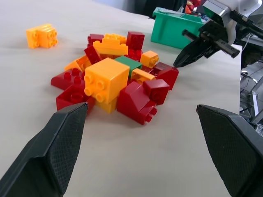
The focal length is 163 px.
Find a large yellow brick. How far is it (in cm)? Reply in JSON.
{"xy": [105, 80], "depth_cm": 16.4}
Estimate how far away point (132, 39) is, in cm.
31.9
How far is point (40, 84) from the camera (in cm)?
22.0
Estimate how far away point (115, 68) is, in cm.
18.1
